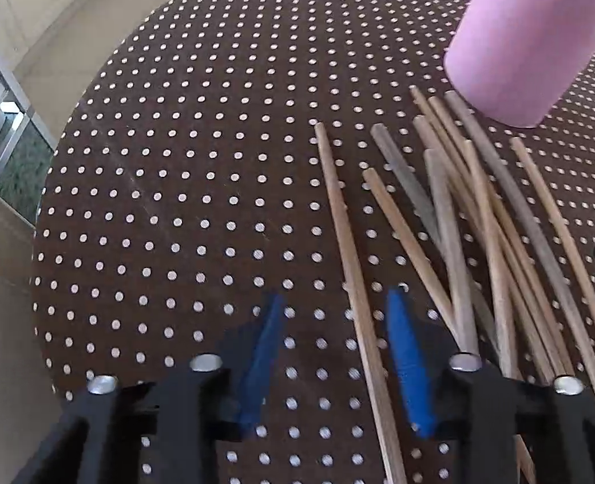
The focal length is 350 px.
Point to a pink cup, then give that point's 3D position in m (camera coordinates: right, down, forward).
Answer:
(523, 38), at (0.115, -0.104, 0.134)

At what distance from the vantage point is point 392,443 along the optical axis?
11.8cm

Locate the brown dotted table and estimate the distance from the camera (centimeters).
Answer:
[191, 199], 15.9 centimeters

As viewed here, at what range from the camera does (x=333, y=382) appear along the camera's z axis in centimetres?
13.3

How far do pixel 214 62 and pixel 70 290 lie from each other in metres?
0.149

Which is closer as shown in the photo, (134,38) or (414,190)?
(414,190)

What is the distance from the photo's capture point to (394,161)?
0.169 m

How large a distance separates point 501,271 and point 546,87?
0.373ft

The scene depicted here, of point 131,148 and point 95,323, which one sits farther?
point 131,148

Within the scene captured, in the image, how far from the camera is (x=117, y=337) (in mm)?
135

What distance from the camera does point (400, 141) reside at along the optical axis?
177 millimetres

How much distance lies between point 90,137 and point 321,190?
5.18 inches

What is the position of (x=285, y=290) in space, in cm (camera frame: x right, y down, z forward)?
(-0.5, 2.0, 14.6)

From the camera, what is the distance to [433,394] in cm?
6.9

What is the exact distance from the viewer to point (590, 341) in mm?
135

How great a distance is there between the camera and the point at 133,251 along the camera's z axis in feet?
0.487

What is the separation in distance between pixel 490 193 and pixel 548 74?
79 mm

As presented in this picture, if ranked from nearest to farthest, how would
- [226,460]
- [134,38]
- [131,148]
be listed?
1. [226,460]
2. [131,148]
3. [134,38]

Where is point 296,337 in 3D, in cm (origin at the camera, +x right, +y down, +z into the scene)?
(-0.1, 3.8, 13.9)
